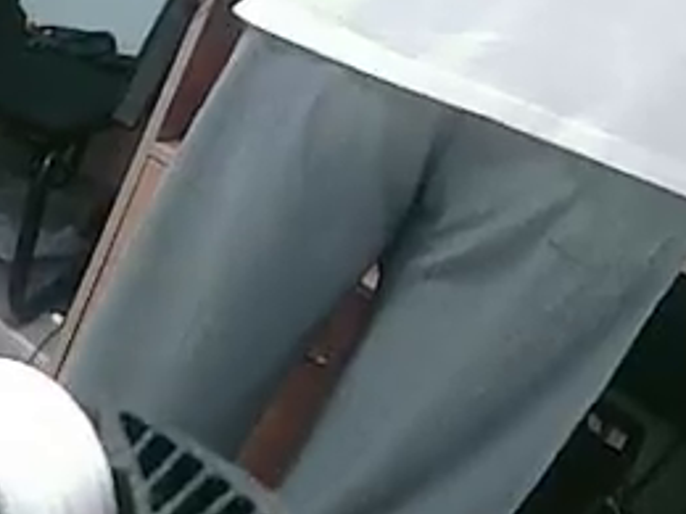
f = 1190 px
Is point [558, 425] farther from the camera than point [386, 56]?

Yes.

What's the z-distance of point [283, 217] from the camera in millimeters? Roughly is fine. Reply in plain English.

It's 834 millimetres away.

distance from camera to point [156, 46] in millimeters? Roughly is fine. Reply in plain English.

It's roughly 1803 millimetres from the lens.

